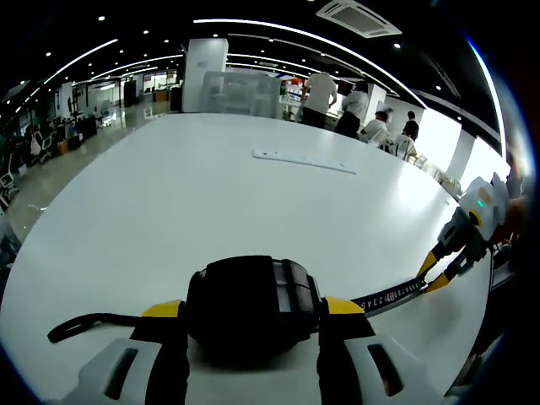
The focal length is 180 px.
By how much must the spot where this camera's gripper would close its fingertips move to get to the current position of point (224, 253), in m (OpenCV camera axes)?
(-0.042, -0.016, 0.067)

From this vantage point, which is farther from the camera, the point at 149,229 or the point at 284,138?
the point at 284,138

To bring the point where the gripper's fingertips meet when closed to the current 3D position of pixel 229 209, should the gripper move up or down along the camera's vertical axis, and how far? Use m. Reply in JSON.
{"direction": "up", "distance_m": 0.063}

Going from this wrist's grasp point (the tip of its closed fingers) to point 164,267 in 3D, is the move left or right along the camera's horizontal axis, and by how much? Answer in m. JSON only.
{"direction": "left", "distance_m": 0.099}

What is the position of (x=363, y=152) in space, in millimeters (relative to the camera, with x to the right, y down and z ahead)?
(452, -268, 663)

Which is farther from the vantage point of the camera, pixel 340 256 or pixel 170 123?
pixel 170 123

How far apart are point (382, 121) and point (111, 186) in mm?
3422

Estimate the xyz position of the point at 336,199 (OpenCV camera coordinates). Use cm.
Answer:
(13.6, -2.5, 30.2)

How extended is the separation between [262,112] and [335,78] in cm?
639.5

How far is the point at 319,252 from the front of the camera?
0.202 metres

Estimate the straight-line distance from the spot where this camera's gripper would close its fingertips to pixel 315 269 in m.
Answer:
0.088

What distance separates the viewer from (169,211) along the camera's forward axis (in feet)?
0.705

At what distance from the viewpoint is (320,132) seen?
2.442 feet

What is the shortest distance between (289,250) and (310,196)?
5.03 inches

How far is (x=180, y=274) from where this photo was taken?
0.504 ft

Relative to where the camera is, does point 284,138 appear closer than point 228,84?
Yes

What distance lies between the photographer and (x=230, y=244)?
0.193m

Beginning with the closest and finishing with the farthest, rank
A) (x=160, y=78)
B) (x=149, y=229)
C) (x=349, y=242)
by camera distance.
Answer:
1. (x=149, y=229)
2. (x=349, y=242)
3. (x=160, y=78)

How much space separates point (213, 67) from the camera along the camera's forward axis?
139.51 inches

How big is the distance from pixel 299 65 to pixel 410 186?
666.5 cm

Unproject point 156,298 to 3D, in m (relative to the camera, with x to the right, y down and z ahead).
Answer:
(-0.094, 0.077, 0.129)

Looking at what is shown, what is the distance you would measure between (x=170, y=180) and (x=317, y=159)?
0.355 metres

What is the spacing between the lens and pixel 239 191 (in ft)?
0.894

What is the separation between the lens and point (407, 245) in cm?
23.5

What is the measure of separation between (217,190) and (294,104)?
334.3 centimetres

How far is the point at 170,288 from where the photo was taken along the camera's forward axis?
0.460 feet

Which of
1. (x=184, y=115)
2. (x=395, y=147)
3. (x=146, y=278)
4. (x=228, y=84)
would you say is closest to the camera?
(x=146, y=278)
